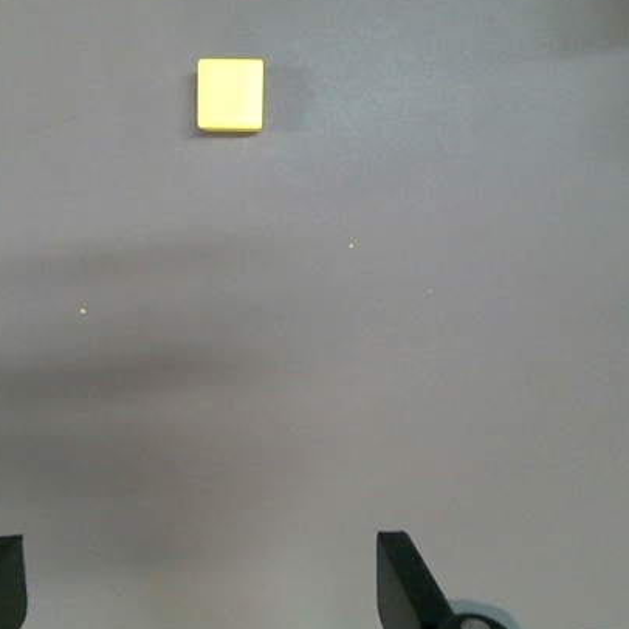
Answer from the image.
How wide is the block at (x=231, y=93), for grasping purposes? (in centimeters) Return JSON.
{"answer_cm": 5.1}

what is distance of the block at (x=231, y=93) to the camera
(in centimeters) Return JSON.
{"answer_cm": 45.0}

